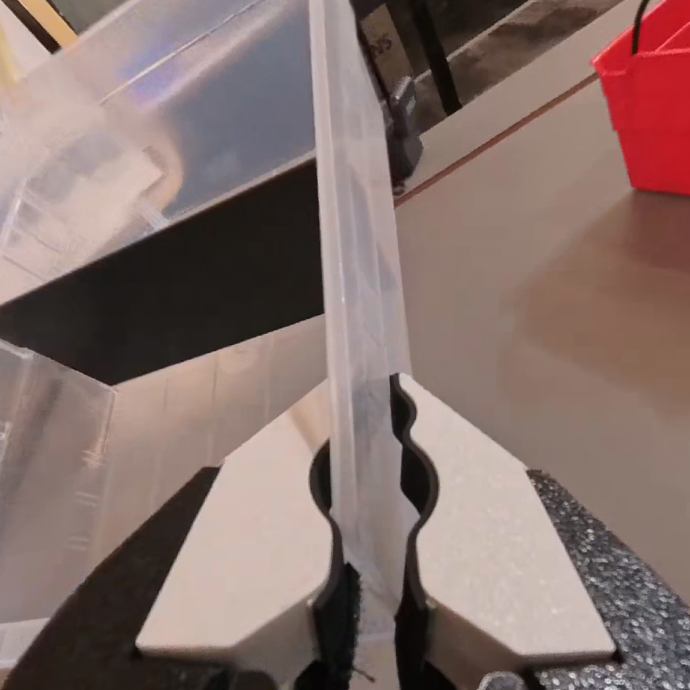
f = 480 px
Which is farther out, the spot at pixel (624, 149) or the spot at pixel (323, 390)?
The spot at pixel (624, 149).
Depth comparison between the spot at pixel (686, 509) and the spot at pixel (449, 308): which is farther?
The spot at pixel (449, 308).
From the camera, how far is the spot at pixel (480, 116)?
690 mm.
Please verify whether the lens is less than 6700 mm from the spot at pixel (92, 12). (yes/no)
Yes.
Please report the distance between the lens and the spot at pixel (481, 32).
3830 mm.
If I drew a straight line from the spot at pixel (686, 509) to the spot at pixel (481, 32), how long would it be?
4338 mm.
